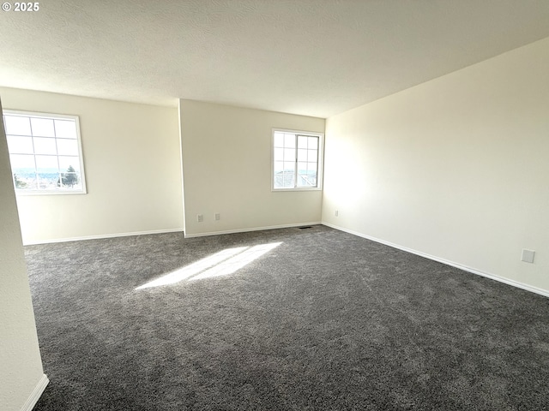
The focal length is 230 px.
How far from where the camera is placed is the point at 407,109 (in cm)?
352

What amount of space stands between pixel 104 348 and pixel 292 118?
4.76 meters

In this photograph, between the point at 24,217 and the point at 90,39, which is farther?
the point at 24,217

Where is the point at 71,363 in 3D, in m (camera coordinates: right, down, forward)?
(-1.32, 1.03, 1.49)

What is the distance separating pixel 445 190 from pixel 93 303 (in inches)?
170

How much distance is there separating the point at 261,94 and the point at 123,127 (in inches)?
104

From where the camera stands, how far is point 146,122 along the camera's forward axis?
4379 millimetres

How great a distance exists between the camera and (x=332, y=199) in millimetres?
5230

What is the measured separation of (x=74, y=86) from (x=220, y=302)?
12.8 ft

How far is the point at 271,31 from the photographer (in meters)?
2.08

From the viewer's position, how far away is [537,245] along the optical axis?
238 centimetres

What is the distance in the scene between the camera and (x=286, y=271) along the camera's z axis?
291cm

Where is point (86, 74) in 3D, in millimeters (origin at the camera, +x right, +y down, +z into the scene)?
(-2465, -1713, 3004)

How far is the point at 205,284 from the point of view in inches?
101

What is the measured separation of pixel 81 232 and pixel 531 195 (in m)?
6.47

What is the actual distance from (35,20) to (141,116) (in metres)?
2.47

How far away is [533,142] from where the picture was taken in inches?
93.2

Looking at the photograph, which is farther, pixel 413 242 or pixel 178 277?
pixel 413 242

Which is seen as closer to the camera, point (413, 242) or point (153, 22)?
point (153, 22)

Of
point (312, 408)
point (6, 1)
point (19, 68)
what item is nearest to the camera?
point (312, 408)

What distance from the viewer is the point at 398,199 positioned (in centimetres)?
375

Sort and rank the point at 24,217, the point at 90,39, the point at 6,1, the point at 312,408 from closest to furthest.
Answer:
the point at 312,408
the point at 6,1
the point at 90,39
the point at 24,217

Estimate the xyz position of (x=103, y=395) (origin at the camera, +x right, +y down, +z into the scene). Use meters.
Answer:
(-0.95, 1.06, 1.28)
